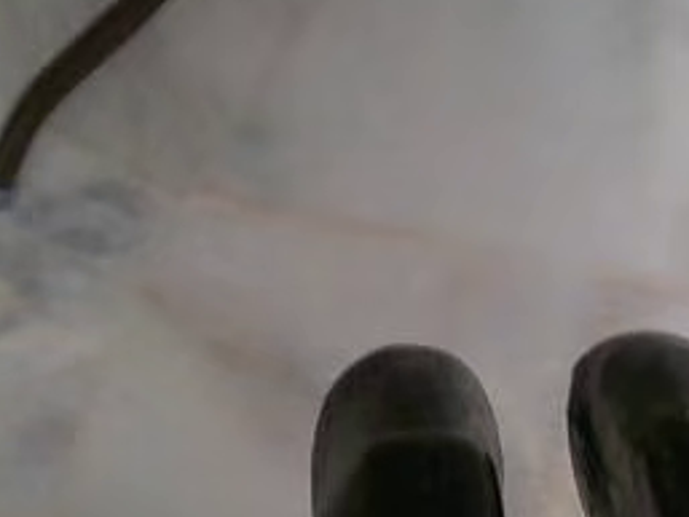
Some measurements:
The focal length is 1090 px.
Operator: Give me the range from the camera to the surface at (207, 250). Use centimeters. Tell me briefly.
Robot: It's roughly 71.7 centimeters from the lens.
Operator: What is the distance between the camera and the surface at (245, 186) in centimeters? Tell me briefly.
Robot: It's about 72.9 centimeters away.
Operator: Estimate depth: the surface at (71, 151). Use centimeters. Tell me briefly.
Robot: The depth is 77.8 centimeters.
